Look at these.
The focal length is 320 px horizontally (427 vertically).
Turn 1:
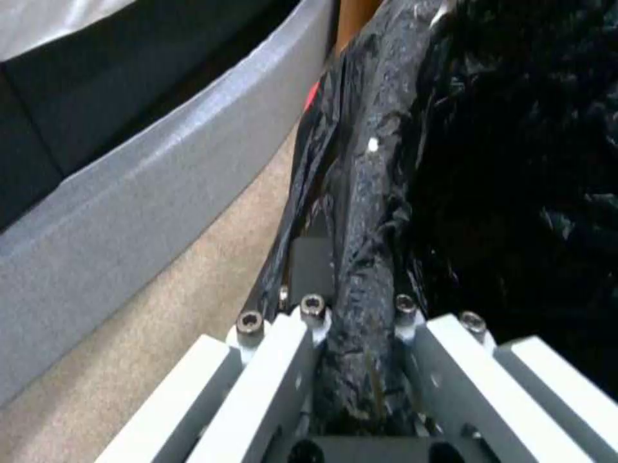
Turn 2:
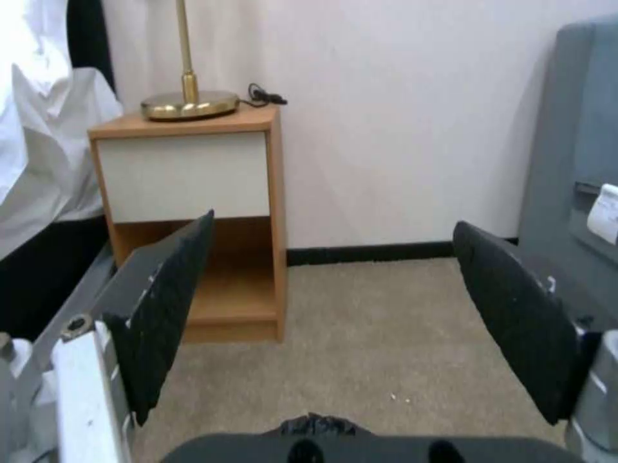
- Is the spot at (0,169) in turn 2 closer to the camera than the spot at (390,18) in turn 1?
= no
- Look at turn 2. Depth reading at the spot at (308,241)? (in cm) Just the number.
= 111.0
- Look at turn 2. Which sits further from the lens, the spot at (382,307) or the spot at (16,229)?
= spot at (382,307)
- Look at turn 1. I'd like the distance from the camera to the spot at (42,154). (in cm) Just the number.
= 36.0
